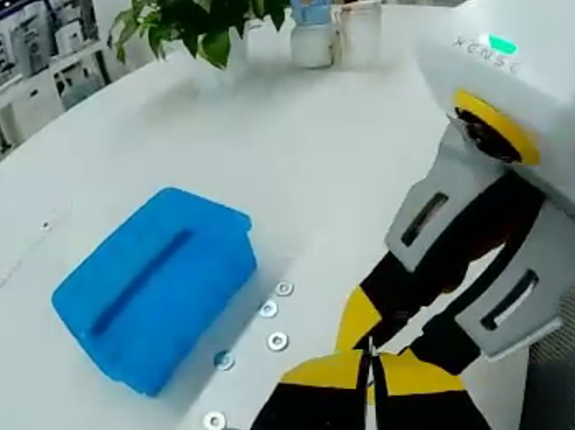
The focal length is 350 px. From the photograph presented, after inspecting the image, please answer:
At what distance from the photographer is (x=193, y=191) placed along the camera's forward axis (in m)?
0.419

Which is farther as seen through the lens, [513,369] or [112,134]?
[112,134]

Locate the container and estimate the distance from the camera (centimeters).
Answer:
[155, 284], 31.0 centimeters

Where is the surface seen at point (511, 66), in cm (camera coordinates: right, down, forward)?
(4.2, -2.9, 5.3)

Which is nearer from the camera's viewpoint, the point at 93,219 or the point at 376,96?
the point at 93,219

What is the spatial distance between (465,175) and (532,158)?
6.0 centimetres

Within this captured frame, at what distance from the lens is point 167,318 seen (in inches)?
8.86

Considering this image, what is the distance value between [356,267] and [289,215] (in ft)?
0.322

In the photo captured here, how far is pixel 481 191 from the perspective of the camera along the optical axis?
0.115 m

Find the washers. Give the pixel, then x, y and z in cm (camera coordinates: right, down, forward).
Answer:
(277, 340), at (-1.1, 9.4, 25.0)

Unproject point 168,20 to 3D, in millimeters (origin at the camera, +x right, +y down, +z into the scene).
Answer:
(-244, -346, 552)

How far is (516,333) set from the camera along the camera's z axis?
95 millimetres

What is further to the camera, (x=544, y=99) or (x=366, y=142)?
(x=366, y=142)

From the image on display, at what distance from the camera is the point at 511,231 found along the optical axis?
0.397 feet

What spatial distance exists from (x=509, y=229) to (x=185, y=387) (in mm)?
238

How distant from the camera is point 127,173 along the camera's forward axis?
490 mm

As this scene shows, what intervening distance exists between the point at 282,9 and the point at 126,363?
2.165ft

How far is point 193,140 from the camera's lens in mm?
525

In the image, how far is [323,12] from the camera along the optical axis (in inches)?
24.65
